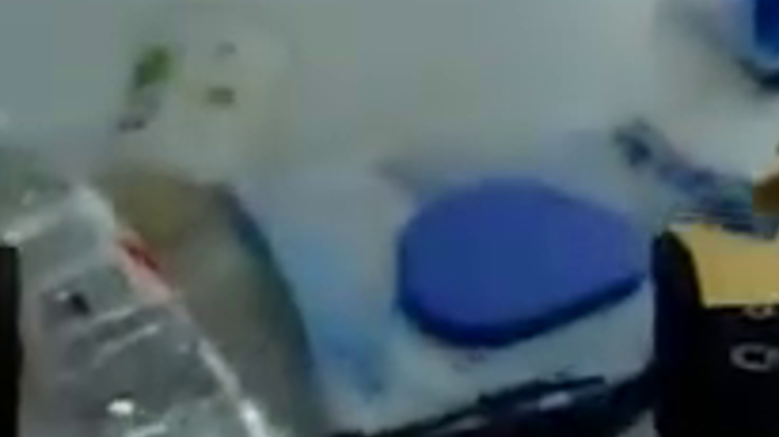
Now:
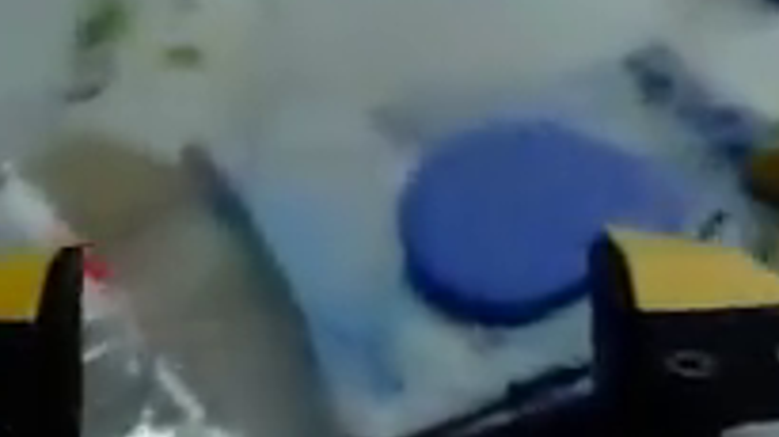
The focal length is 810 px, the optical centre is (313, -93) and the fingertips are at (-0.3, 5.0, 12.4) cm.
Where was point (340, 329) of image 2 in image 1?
[335, 341]
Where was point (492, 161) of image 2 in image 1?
[484, 211]
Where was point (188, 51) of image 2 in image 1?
[224, 91]
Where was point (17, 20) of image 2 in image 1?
[66, 60]
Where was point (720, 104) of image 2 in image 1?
[699, 167]
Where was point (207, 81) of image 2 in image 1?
[237, 120]
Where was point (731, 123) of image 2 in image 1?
[709, 182]
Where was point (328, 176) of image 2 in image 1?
[336, 213]
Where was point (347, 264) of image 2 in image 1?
[347, 287]
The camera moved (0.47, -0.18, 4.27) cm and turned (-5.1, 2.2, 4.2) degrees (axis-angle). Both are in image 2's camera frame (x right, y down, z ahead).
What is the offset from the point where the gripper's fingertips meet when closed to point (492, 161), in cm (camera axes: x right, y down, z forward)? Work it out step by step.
Same point in image 1: (484, 211)
Lens distortion: too large to triangulate
Depth by eye ≈ 25.5 cm
Right of the camera ≈ 5.9 cm
Down from the camera ≈ 8.4 cm
Offset = (right, down, depth) − fingertips = (5.9, 8.4, 25.5) − (-0.3, 5.0, 12.4) = (6.2, 3.4, 13.1) cm
Would closing now pinch that exact spot? no
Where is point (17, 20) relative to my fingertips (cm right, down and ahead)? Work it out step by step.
Same point in image 1: (66, 60)
Lens distortion: too large to triangulate
Depth by eye ≈ 33.2 cm
Right of the camera ≈ -12.9 cm
Down from the camera ≈ 4.9 cm
Offset = (right, down, depth) − fingertips = (-12.9, 4.9, 33.2) − (-0.3, 5.0, 12.4) = (-12.6, -0.1, 20.8) cm
Would closing now pinch that exact spot? no
